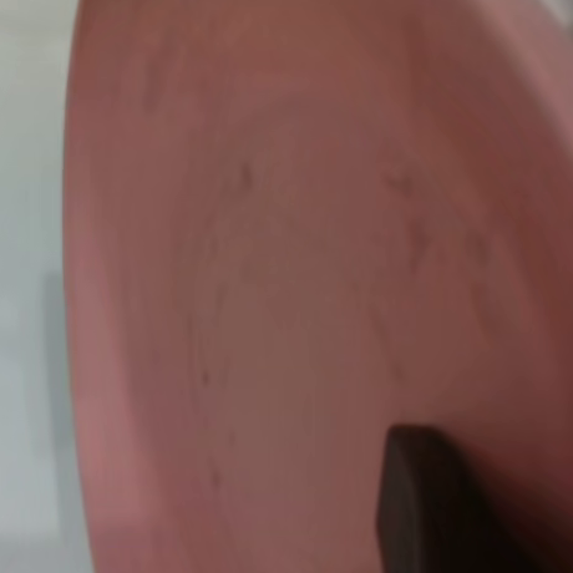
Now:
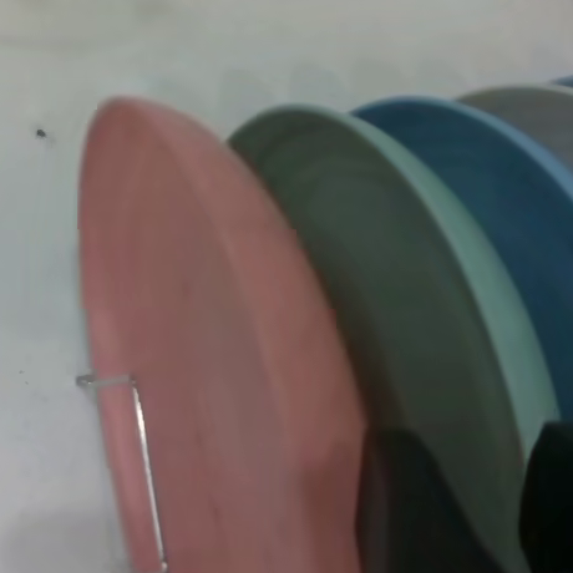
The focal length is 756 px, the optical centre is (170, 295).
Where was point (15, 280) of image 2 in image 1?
[59, 242]
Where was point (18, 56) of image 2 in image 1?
[47, 36]
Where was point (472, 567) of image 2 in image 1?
on the gripper
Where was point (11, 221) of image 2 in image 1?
[52, 187]
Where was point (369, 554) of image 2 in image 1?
on the gripper
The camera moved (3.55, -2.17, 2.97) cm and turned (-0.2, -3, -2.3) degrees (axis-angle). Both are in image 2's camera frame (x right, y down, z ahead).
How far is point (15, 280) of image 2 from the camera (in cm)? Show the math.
Match in image 1: (59, 242)
Lens distortion: small
With the camera's turn undone = (59, 242) rotated by (0.2, 3, 2.3) degrees = (101, 236)
Parallax in x = 101 - 15 = 86 px
Pixels from centre = 101 - 170 = -69 px
Depth = (focal length · move right - pixels from centre · move ahead) / parallax = (756 · 3.55 - (-69) · 2.97) / 86 = (2683.8 - (-204.93)) / 86 = 2888.73 / 86 = 33.6 cm
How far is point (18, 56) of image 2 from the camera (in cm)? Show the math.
Match in image 1: (47, 36)
Lens distortion: small
With the camera's turn undone = (47, 36) rotated by (0.2, 3, 2.3) degrees = (98, 31)
Parallax in x = 98 - 18 = 80 px
Pixels from centre = 98 - 170 = -72 px
Depth = (focal length · move right - pixels from centre · move ahead) / parallax = (756 · 3.55 - (-72) · 2.97) / 80 = (2683.8 - (-213.84)) / 80 = 2897.64 / 80 = 36.2 cm
